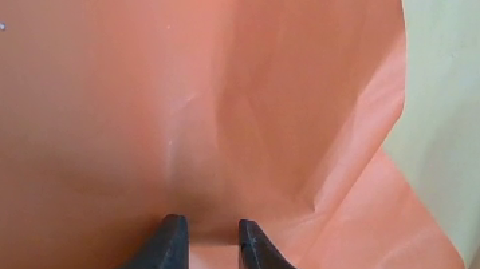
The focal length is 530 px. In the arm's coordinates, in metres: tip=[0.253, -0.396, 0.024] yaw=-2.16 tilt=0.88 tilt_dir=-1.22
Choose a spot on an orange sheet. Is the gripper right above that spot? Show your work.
Orange sheet: at (55, 46)
Where the gripper would land: (198, 221)
Gap right in the image ≈ -0.041 m
Gap up in the image ≈ 0.050 m
Image right, in the arm's axes = (cos(yaw), sin(yaw)) = (cos(-2.16), sin(-2.16)) = (-0.556, -0.831)
Image up, in the arm's axes = (-sin(yaw), cos(yaw)) = (0.831, -0.556)
Move = gap right × image right + gap up × image up = -0.041 × (-0.556, -0.831) + 0.050 × (0.831, -0.556) = (0.064, 0.006) m
Target = tip + move = (0.253, -0.396) + (0.064, 0.006) = (0.317, -0.390) m
Distance to move = √(0.064² + 0.006²) = 0.064 m
Lined up (within 0.02 m)? 0.064 ≥ 0.02, so no
